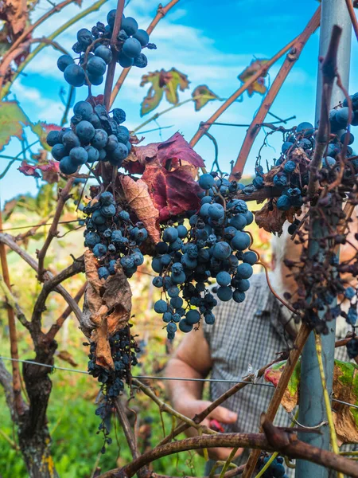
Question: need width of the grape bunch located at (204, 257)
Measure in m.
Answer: 0.109 m.

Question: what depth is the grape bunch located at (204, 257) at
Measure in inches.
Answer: 29.7 in.

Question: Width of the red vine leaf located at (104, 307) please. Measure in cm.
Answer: 5.2 cm.

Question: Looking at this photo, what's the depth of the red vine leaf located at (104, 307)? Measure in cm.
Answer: 75.5 cm.

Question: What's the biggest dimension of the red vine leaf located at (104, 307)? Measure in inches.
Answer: 5.2 in.

